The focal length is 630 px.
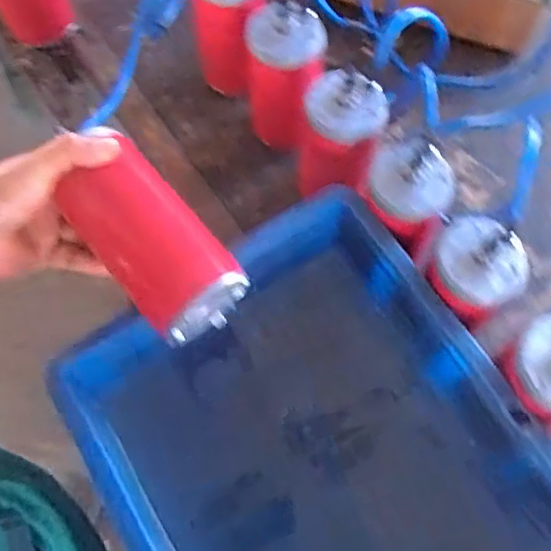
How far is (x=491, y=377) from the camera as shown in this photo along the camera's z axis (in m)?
0.525

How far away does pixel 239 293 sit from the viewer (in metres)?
0.510

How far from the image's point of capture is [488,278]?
51.3cm

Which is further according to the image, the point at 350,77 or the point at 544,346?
the point at 350,77

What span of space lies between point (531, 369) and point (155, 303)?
0.302 meters

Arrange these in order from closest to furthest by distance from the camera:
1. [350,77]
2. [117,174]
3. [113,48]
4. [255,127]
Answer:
[117,174]
[350,77]
[255,127]
[113,48]

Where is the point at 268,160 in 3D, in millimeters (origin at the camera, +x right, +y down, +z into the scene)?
(-7, -138, 739)

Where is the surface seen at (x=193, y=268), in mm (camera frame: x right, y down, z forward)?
(-64, -9, 522)

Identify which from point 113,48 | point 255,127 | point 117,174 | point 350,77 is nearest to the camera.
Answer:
point 117,174

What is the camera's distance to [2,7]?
2.655ft

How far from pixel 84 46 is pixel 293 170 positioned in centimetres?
31.0

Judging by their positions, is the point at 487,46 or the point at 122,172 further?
the point at 487,46

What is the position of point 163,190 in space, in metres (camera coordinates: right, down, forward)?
(-0.086, -0.069, 0.499)

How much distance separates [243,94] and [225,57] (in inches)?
2.24

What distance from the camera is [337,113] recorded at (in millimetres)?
577

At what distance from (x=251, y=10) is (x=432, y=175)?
0.884 feet

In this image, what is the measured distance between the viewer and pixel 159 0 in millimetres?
689

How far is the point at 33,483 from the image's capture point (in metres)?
0.527

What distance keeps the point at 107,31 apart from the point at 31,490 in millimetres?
568

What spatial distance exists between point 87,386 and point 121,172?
0.685 feet

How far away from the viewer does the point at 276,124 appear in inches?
28.73

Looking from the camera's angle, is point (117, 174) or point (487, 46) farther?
point (487, 46)

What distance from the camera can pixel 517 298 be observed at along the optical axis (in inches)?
27.68
